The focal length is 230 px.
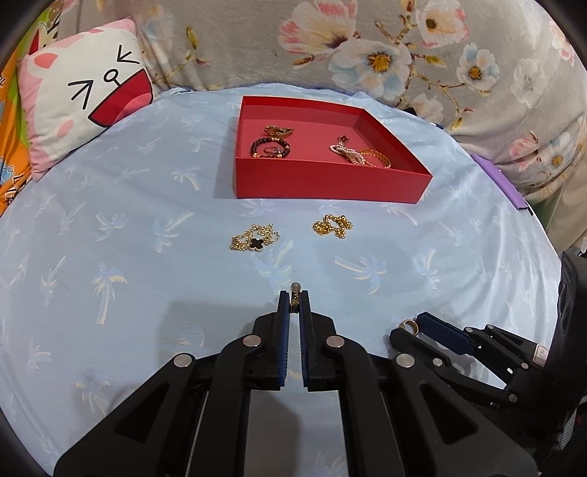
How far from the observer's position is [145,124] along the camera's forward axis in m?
0.337

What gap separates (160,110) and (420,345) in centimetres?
55.5

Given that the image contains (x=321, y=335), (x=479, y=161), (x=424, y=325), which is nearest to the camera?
(x=321, y=335)

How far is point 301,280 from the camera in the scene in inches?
7.10

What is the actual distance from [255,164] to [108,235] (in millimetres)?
169

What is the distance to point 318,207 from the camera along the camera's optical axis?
0.241 m

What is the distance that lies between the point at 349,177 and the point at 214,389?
228mm

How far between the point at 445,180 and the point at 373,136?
0.170 meters

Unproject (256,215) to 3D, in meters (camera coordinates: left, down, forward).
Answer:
(0.036, -0.022, 0.220)

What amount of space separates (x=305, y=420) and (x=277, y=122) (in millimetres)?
431

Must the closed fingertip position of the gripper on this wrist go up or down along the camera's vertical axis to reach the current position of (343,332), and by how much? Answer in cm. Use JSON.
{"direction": "down", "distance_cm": 3.6}

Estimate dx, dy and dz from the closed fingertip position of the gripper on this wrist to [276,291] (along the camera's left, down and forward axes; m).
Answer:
(0.013, 0.007, 0.040)

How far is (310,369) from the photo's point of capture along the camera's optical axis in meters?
0.066

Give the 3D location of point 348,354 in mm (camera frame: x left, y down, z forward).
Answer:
(-19, 40, 69)

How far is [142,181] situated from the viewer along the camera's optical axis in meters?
0.231

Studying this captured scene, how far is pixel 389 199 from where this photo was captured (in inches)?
10.59

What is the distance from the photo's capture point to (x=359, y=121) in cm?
40.9

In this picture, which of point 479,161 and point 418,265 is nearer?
point 418,265

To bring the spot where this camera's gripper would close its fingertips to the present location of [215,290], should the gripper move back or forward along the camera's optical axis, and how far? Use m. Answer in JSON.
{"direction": "forward", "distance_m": 0.032}

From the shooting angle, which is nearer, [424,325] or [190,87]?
[424,325]

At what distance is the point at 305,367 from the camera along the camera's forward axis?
0.068 meters

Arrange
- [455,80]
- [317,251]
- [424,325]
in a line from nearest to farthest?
[424,325] → [317,251] → [455,80]

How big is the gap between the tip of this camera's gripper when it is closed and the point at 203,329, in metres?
0.071

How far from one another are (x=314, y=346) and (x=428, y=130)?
614mm

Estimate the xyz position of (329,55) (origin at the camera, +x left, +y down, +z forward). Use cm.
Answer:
(-8.9, -45.8, 42.3)

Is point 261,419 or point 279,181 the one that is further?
point 279,181

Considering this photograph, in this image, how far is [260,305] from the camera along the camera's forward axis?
0.161 m
